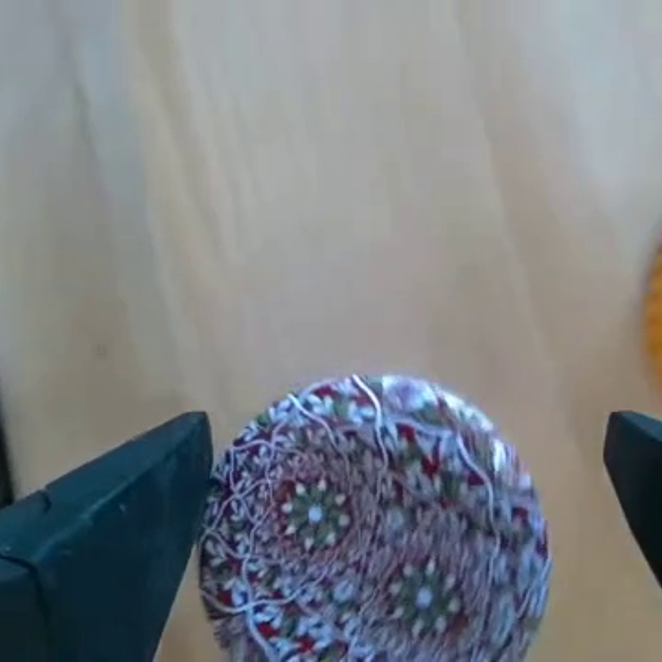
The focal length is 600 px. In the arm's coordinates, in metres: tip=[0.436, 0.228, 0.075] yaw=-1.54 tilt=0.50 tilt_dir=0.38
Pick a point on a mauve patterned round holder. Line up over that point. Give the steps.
Mauve patterned round holder: pixel (377, 521)
Spot straight below the gripper: (421, 431)
Error right in the picture ≈ -0.006 m
Error up in the picture ≈ -0.015 m
Picture right, in the arm's axes = (cos(yaw), sin(yaw)) = (cos(-1.54), sin(-1.54)) = (0.031, -1.000)
Picture up, in the arm's axes = (-sin(yaw), cos(yaw)) = (1.000, 0.031)
Move = error right · picture right + error up · picture up = -0.006 · (0.031, -1.000) + (-0.015) · (1.000, 0.031) = (-0.015, 0.006) m
Goal = tip + move = (0.436, 0.228) + (-0.015, 0.006) = (0.421, 0.234) m
Distance to move = √((-0.015)² + 0.006²) = 0.016 m
Lined up before the move (within 0.02 m)? 0.016 < 0.02, so yes
